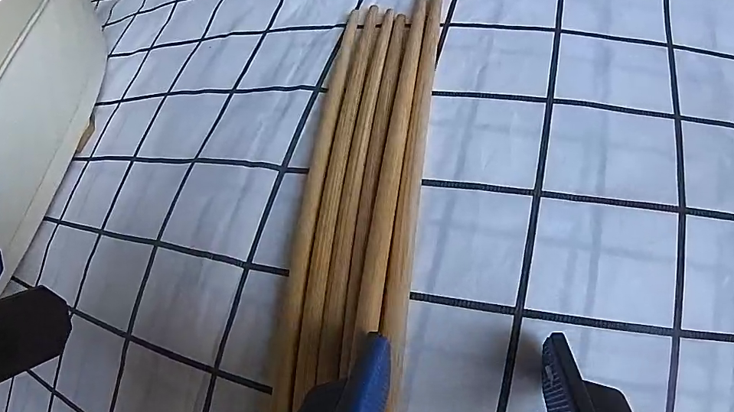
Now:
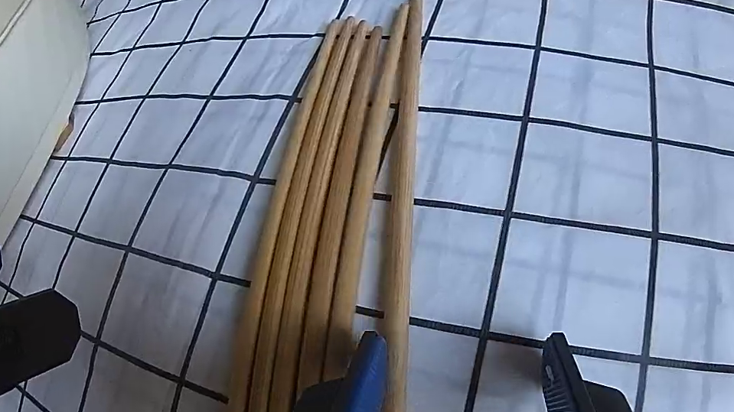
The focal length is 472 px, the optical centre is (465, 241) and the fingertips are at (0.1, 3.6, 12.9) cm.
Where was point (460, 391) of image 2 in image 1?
[495, 369]
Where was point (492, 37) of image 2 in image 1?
[512, 21]
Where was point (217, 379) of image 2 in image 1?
[253, 368]
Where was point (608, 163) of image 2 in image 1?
[632, 141]
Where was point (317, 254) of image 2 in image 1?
[355, 240]
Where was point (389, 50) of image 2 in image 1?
[410, 37]
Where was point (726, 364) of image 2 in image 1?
out of view
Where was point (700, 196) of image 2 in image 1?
[724, 171]
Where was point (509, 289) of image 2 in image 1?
[542, 267]
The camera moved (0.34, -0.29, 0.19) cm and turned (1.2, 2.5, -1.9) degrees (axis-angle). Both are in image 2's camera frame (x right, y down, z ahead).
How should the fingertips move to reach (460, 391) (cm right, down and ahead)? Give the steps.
Same point in image 1: (495, 369)
Lens distortion: too large to triangulate
Depth ≈ 12.7 cm
Right of the camera ≈ -0.1 cm
Down from the camera ≈ 4.2 cm
From the fingertips = (right, down, depth) − fingertips = (-0.1, 4.2, 12.7) − (0.1, 3.6, 12.9) = (-0.2, 0.6, -0.2) cm
Between the fingers? yes
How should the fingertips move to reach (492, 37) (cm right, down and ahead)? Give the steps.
Same point in image 1: (512, 21)
Lens distortion: too large to triangulate
Depth ≈ 18.4 cm
Right of the camera ≈ 1.1 cm
Down from the camera ≈ -8.6 cm
From the fingertips = (right, down, depth) − fingertips = (1.1, -8.6, 18.4) − (0.1, 3.6, 12.9) = (1.0, -12.2, 5.5) cm
Between the fingers? no
